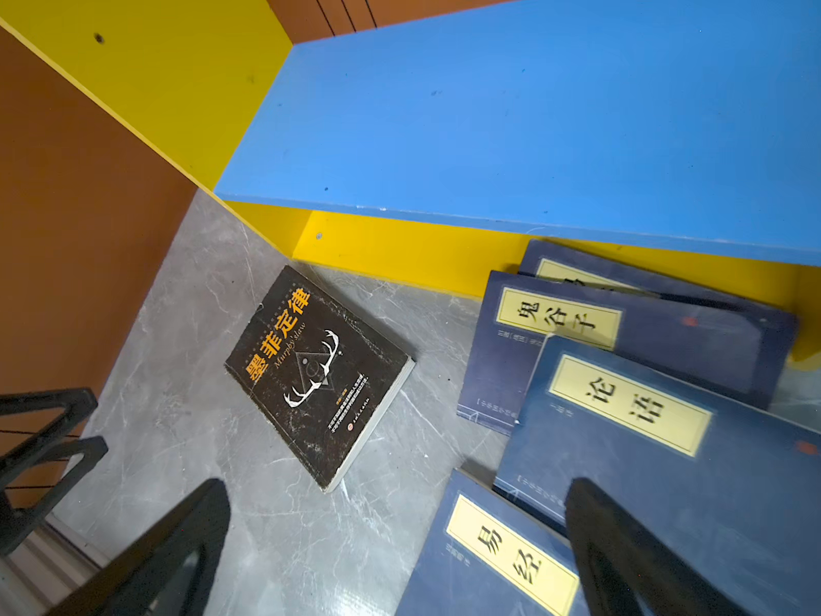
Pushing the black book @ x=315, y=366 to the cover @ x=702, y=343 moves it, in depth from the camera, closer
The vertical direction in the image that takes the gripper toward the navy book @ x=774, y=505 is down.
Looking at the gripper, you'd find the black book @ x=315, y=366 off to the left in this shot.
Horizontally, the gripper falls on this side of the cover @ x=702, y=343 in the photo: left
The way the cover @ x=702, y=343 must go, vertically in the frame, to land at the navy book @ x=774, y=505 is down.
Answer: to be horizontally centred in the photo, the navy book @ x=774, y=505 moves left.
In this shot, the vertical image direction of the navy book @ x=774, y=505 with respect to the black book @ x=315, y=366 is down.
the navy book @ x=774, y=505 is the destination; in depth from the camera, the black book @ x=315, y=366 goes closer
